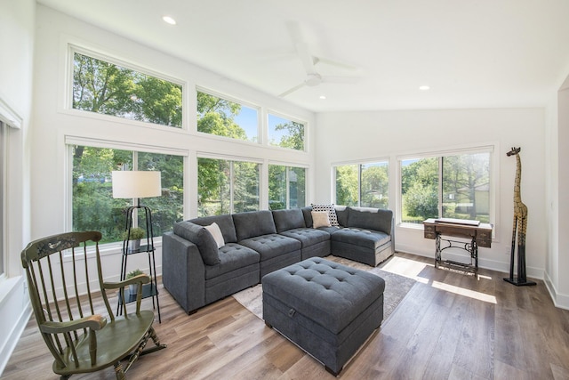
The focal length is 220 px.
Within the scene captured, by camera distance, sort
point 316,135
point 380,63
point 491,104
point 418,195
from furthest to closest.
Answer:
1. point 316,135
2. point 418,195
3. point 491,104
4. point 380,63

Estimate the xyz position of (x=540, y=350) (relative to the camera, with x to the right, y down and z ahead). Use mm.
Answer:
(2129, 1333, 1815)

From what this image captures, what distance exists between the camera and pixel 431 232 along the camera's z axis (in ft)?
12.0

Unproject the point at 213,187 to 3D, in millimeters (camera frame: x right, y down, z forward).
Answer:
(-1312, -50, 4047)

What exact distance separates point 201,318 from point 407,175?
4.37 metres

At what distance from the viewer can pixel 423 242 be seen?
4.18 metres

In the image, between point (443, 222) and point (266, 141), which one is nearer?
point (443, 222)

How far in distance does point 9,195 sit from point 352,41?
3.75m

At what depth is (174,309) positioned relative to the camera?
246 centimetres

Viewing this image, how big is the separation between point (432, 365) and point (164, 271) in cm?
296

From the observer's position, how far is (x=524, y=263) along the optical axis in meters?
2.96

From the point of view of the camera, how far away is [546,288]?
111 inches

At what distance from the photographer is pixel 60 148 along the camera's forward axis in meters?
2.61

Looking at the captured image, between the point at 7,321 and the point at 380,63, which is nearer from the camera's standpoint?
the point at 7,321

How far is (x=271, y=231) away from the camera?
402 cm

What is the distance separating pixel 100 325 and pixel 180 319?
1.21m

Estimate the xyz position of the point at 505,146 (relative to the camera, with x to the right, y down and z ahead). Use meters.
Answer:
(3.42, -0.67, 3.37)

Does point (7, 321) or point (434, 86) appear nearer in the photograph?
point (7, 321)

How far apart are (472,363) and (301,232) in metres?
2.72

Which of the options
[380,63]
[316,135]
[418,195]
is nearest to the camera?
[380,63]

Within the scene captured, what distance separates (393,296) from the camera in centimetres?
270

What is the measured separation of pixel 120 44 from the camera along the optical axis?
3.02 m

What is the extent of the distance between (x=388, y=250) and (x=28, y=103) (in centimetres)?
536
